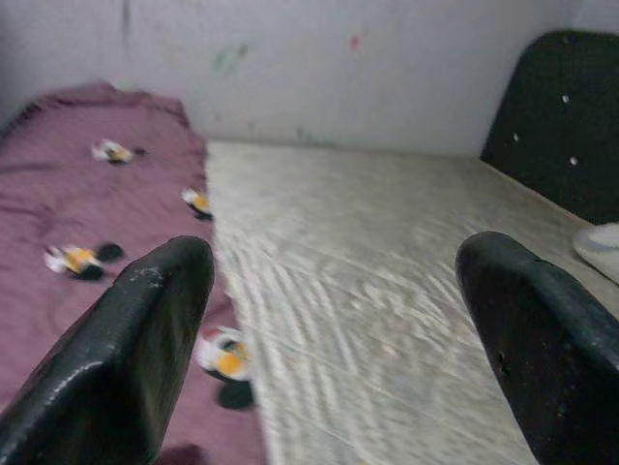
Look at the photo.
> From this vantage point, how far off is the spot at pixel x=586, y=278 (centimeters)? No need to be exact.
The spot at pixel x=586, y=278 sits about 98 centimeters away.
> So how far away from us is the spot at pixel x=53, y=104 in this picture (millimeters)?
Roughly 1104 millimeters from the viewpoint.
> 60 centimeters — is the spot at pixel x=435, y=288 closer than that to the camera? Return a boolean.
false
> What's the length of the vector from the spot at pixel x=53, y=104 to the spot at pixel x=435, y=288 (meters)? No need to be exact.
About 1.12 meters apart.
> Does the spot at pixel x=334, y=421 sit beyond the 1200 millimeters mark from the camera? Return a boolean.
false
